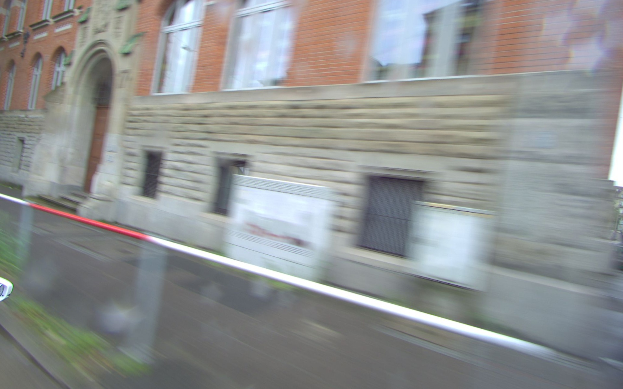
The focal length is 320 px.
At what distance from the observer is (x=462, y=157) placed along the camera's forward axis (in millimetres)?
4518

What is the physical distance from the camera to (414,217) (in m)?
5.15

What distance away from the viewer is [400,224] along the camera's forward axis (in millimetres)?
5227

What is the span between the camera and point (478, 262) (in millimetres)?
4250

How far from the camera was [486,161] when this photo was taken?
4.38m

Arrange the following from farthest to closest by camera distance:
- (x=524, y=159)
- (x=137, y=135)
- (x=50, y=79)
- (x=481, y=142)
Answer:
1. (x=50, y=79)
2. (x=137, y=135)
3. (x=481, y=142)
4. (x=524, y=159)

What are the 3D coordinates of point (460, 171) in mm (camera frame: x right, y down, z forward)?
(2092, -432, 4530)

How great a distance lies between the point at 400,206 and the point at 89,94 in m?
11.9

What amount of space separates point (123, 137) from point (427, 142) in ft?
28.0

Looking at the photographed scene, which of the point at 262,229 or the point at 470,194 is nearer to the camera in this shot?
the point at 470,194

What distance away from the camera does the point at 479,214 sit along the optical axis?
13.1ft

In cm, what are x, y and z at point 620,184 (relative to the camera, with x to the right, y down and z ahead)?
(891, -52, 928)

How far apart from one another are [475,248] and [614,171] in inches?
351

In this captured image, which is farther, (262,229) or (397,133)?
(262,229)

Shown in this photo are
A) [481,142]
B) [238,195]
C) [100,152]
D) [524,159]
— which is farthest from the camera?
[100,152]

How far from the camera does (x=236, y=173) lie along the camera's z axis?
7.14m

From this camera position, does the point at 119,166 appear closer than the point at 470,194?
No

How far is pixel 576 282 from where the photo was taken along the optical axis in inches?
146

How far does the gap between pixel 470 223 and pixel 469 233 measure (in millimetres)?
127

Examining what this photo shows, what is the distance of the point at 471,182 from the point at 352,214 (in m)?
1.85

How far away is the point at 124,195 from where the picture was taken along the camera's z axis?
897 cm

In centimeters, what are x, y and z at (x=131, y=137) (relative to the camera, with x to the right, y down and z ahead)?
(-515, -179, 909)

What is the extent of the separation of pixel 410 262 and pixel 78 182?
12024 mm
